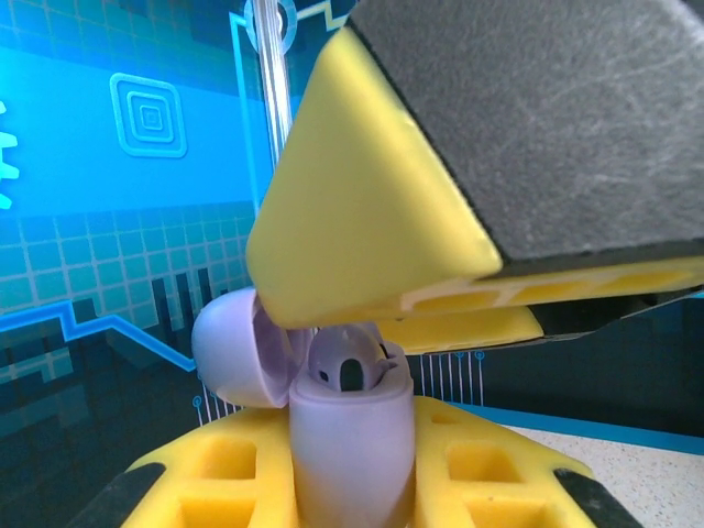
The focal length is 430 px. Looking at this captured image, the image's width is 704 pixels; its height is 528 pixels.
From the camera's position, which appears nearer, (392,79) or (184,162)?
(392,79)

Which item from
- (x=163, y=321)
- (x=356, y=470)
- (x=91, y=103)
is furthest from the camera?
(x=163, y=321)

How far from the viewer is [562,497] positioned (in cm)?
5.6

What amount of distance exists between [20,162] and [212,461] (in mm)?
574

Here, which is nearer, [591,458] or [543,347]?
[591,458]

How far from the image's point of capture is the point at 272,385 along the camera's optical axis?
70 mm

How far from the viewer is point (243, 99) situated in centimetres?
79.7

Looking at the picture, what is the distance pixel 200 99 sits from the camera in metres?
0.713

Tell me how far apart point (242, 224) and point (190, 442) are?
2.456 feet

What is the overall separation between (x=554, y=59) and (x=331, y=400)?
0.051 metres

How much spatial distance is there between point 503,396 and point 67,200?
0.728 m

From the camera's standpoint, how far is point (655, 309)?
24.11 inches

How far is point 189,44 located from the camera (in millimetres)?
695

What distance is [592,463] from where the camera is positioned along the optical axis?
1.852 feet

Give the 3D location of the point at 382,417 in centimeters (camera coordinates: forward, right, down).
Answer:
(6.2, 0.4, 2.2)

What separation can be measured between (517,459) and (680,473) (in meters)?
0.646

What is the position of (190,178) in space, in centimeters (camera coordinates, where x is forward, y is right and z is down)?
(69.3, -26.1, -13.7)

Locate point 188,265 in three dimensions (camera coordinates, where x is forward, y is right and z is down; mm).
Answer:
(688, -263, 4)

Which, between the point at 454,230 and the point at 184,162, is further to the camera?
the point at 184,162

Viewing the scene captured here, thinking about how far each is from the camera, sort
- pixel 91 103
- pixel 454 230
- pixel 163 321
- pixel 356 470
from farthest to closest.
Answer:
1. pixel 163 321
2. pixel 91 103
3. pixel 356 470
4. pixel 454 230

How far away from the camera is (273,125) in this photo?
84.1 cm

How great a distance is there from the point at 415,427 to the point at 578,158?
0.169 feet

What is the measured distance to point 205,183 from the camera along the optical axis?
719 mm
